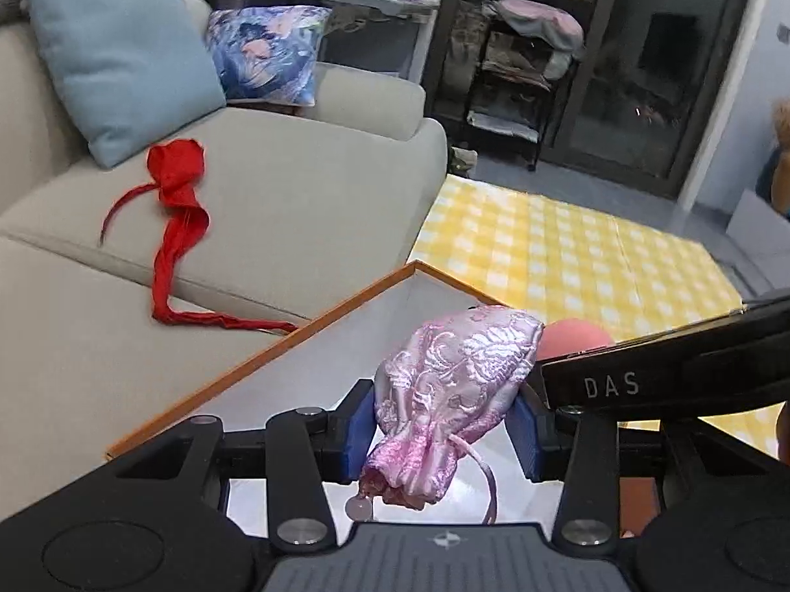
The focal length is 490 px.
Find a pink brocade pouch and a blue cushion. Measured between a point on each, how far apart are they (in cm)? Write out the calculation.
Pink brocade pouch: at (457, 388), depth: about 12.7 cm
Blue cushion: at (119, 50), depth: about 64.1 cm
Offset across the image: about 71.7 cm
Depth offset = 64.1 - 12.7 = 51.4 cm
Straight-line distance = sqrt(offset across the image^2 + depth offset^2) = sqrt(71.7^2 + 51.4^2) = 88.2 cm
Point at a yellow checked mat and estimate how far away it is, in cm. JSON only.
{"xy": [574, 258], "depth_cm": 77.1}
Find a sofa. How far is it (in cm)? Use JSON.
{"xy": [287, 193], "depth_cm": 71.4}
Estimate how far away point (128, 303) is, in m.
0.437
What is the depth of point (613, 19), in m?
2.330
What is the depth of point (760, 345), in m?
0.077
